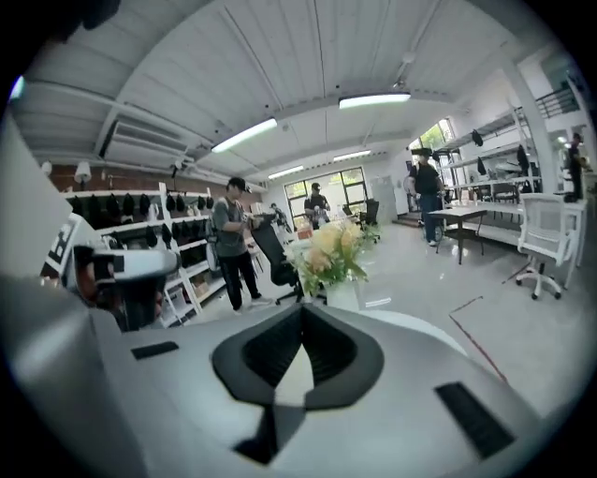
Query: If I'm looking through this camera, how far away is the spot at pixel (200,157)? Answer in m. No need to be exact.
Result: About 2.3 m from the camera.
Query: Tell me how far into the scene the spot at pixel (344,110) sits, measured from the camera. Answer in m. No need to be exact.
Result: I'd say 2.0 m.
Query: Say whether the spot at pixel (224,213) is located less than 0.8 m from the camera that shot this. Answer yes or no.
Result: No
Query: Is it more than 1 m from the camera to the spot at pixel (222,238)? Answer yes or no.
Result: Yes
